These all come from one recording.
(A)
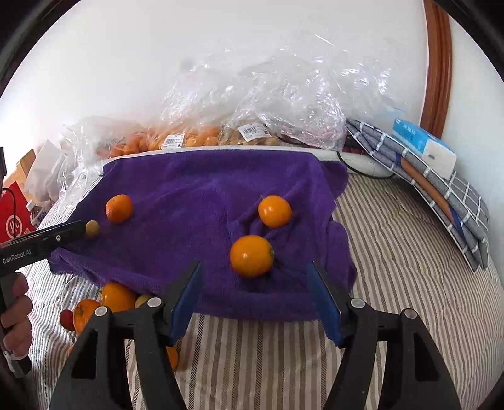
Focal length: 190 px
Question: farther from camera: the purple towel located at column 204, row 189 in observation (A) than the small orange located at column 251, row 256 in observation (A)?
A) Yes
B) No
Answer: A

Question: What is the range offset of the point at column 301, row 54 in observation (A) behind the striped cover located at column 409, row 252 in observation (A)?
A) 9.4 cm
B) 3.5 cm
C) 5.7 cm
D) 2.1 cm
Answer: C

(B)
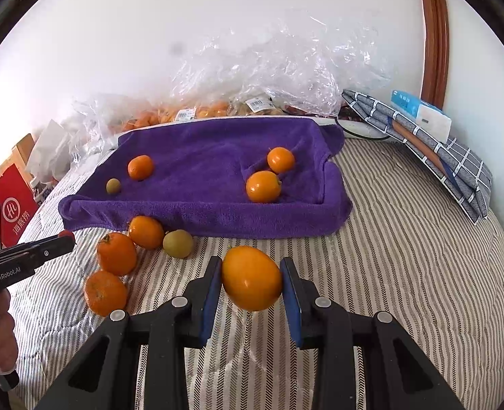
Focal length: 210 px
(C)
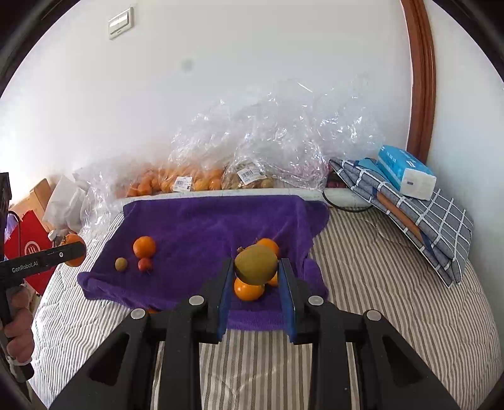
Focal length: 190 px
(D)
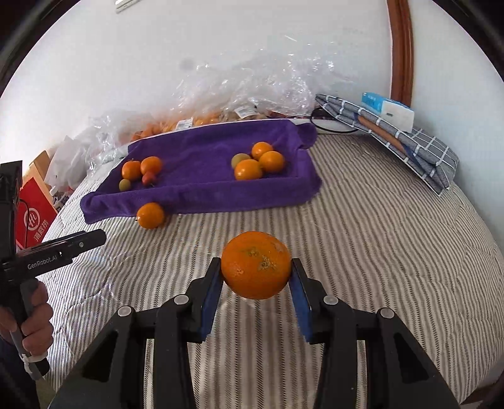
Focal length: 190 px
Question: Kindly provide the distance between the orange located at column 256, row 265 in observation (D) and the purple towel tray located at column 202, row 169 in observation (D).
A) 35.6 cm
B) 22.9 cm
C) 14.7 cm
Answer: B

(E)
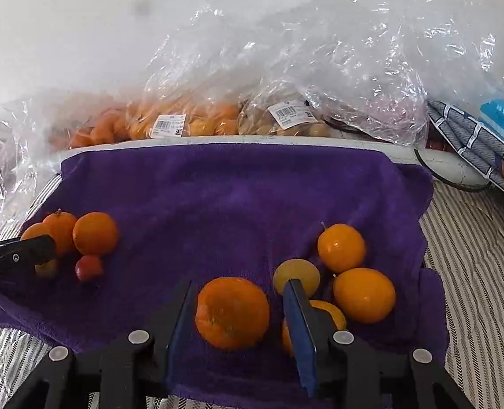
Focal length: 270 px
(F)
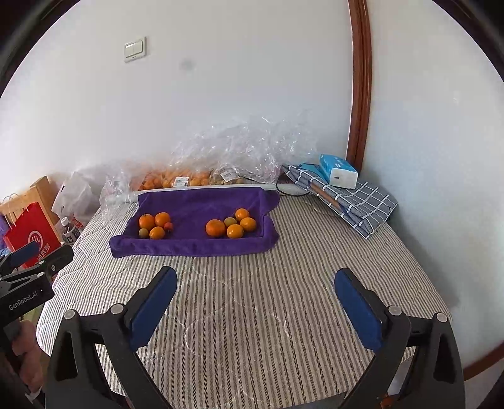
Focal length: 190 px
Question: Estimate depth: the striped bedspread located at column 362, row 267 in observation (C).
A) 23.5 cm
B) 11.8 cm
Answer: A

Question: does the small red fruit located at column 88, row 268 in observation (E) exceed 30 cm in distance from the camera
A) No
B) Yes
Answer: A

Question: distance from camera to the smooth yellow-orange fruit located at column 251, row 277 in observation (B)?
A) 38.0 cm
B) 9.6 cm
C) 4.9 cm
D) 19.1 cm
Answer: B

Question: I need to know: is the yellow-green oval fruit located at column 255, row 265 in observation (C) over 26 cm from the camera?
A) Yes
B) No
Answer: B

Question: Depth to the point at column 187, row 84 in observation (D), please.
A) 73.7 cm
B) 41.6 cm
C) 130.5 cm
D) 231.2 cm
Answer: B

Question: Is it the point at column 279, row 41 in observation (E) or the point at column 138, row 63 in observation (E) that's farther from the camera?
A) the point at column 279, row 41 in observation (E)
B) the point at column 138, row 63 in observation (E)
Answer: B

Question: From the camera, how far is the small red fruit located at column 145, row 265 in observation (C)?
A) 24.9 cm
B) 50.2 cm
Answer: A

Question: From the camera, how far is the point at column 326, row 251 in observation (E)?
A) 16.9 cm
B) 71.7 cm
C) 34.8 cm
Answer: A

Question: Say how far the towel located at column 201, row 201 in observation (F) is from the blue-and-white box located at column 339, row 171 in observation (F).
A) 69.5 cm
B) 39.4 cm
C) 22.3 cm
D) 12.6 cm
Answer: B

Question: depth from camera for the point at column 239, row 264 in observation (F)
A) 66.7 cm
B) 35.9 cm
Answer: B

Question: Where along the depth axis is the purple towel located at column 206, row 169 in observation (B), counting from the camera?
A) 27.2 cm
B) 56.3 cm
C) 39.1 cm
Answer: A

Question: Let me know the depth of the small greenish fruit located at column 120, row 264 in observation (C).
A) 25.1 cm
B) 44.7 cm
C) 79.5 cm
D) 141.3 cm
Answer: A

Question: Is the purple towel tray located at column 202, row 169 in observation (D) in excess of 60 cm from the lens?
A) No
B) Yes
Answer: A

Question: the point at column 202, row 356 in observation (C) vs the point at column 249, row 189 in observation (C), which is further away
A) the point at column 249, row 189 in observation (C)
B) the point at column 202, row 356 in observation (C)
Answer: A

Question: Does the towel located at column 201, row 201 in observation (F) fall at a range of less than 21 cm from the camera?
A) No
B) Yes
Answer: A

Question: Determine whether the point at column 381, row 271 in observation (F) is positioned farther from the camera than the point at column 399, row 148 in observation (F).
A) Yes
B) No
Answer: B

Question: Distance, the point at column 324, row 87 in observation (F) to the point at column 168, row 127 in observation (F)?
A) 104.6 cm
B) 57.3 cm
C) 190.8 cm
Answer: B

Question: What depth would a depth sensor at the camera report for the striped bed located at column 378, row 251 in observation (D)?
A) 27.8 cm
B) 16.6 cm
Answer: B

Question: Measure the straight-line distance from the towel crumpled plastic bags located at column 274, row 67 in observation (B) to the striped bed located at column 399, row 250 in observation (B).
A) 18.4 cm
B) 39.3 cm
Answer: B

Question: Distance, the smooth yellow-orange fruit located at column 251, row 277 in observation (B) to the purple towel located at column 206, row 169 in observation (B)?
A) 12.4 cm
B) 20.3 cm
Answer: B

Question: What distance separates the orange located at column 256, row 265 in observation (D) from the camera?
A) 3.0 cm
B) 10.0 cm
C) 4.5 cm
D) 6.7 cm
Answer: B

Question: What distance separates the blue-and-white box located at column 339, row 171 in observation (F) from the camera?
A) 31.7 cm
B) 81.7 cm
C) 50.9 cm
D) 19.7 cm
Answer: C

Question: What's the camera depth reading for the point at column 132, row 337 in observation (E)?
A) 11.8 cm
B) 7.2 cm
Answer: B

